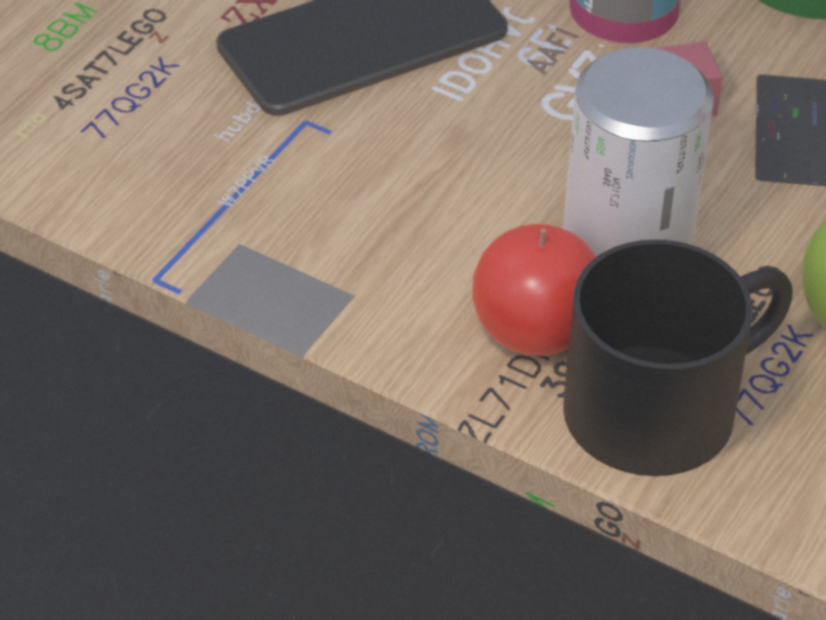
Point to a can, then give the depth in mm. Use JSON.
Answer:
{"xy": [637, 148], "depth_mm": 1163}

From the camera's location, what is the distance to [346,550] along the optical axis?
207.9 centimetres

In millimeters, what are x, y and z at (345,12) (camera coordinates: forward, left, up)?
(1390, 38, 167)

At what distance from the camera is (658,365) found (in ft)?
3.666

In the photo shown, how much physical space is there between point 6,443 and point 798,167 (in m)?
1.022

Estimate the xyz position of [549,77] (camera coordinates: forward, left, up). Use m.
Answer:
(1.368, -0.076, 0.129)

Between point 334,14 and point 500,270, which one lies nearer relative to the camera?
point 500,270

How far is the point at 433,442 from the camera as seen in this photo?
1208 mm

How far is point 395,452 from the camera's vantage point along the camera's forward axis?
2154mm

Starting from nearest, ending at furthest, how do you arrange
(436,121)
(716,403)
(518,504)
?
1. (716,403)
2. (436,121)
3. (518,504)

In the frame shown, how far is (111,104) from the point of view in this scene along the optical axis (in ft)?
4.414

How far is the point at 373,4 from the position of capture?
1.396 m

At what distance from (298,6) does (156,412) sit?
84.5 cm

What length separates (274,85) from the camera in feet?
4.418

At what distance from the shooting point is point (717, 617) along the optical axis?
2.037 meters

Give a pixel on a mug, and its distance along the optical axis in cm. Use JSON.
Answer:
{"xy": [664, 325], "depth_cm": 121.1}

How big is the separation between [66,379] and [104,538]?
18.7 centimetres

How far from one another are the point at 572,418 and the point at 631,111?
0.486 ft
